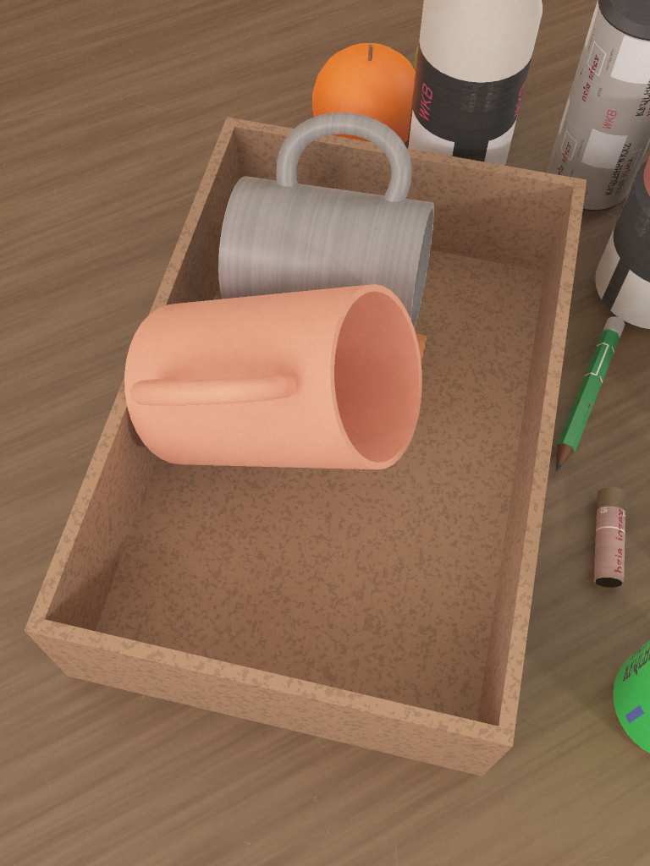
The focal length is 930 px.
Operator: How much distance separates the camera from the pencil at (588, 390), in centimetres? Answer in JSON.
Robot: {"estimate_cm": 51.3}
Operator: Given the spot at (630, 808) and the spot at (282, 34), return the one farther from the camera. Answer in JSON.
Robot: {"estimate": "spot at (282, 34)"}
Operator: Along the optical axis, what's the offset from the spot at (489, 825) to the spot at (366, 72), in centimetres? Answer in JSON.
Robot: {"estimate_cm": 13.9}
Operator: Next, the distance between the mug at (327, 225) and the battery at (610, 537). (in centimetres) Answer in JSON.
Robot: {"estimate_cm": 20.8}
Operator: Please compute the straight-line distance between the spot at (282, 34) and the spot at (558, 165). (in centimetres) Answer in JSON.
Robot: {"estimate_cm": 23.0}
